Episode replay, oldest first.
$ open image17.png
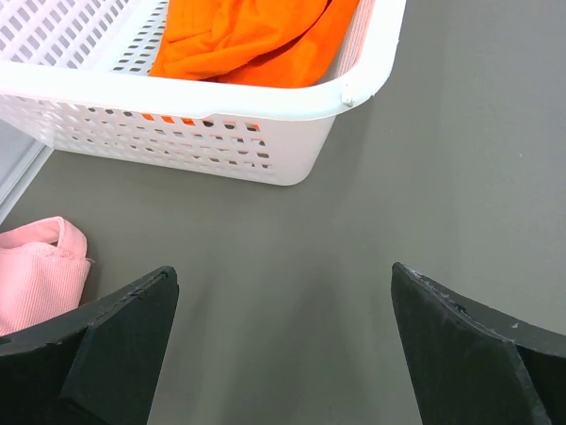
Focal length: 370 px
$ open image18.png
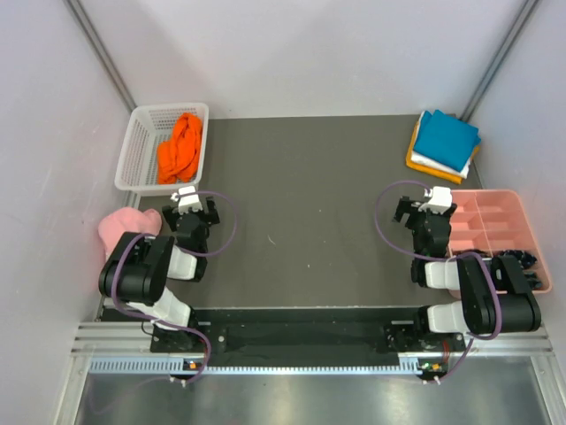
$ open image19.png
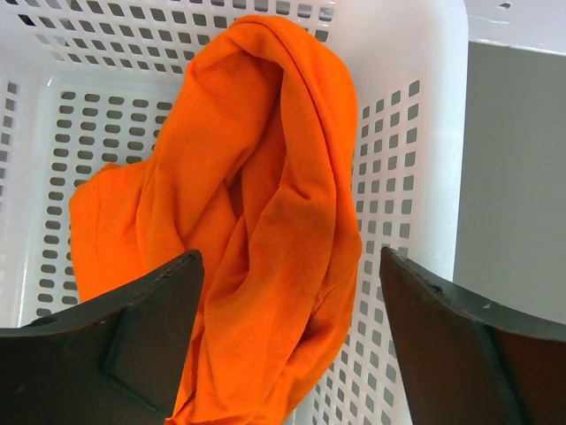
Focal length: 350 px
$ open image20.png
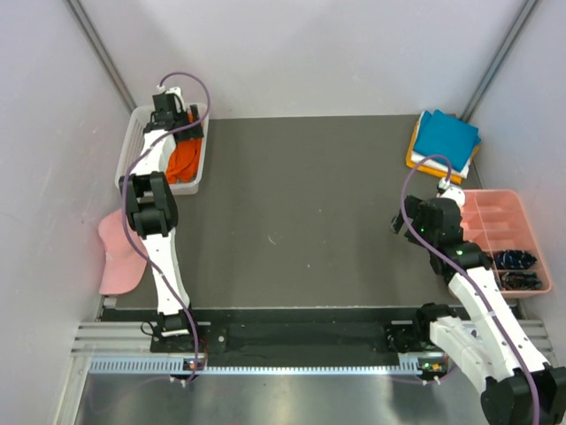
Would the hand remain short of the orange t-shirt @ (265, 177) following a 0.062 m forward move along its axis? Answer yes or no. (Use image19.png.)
no
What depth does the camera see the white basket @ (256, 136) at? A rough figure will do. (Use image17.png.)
0.17 m
